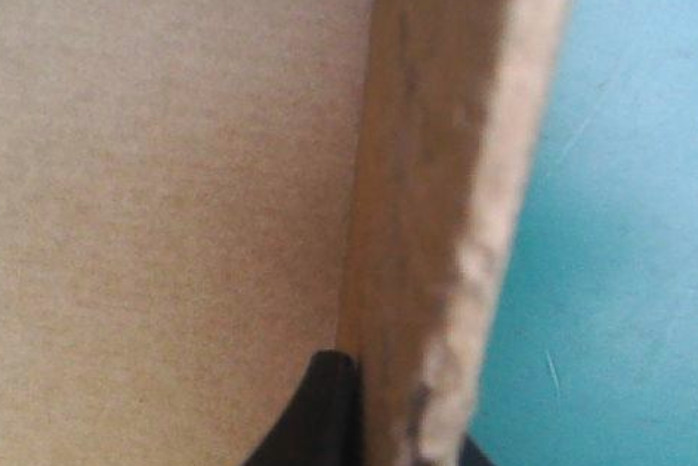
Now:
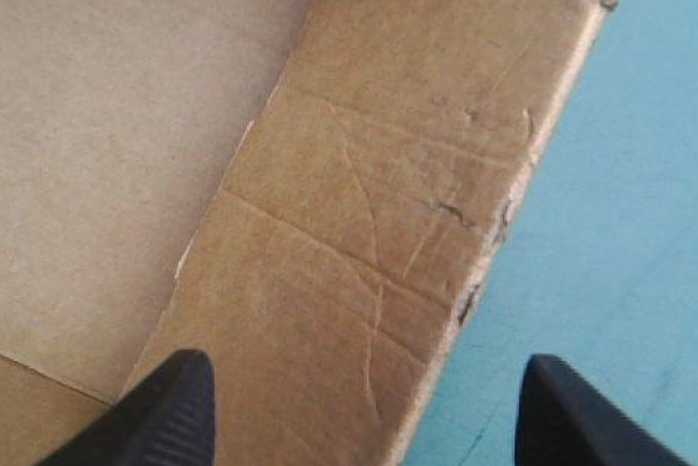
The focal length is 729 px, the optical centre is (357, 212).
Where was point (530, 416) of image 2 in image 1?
on the gripper
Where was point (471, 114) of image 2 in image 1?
moved
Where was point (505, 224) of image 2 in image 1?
moved
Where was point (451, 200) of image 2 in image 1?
moved
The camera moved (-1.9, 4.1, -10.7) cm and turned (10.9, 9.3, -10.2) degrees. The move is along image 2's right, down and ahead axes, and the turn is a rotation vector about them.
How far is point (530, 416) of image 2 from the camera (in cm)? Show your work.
In image 1: it moves with the camera, so can't triangulate
Depth ≈ 11.3 cm
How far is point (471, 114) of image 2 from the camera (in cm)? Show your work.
In image 1: it moved, so can't triangulate
Depth ≈ 18.3 cm
